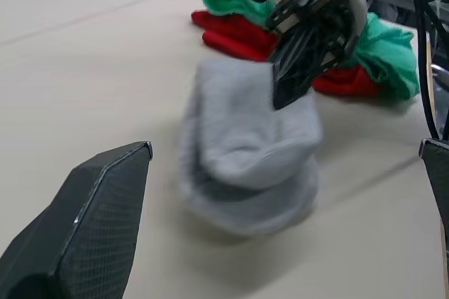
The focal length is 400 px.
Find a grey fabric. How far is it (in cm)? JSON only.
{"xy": [248, 177], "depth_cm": 18.9}
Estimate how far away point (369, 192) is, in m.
0.271
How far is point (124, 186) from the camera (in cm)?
8.0
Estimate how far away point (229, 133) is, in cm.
20.9
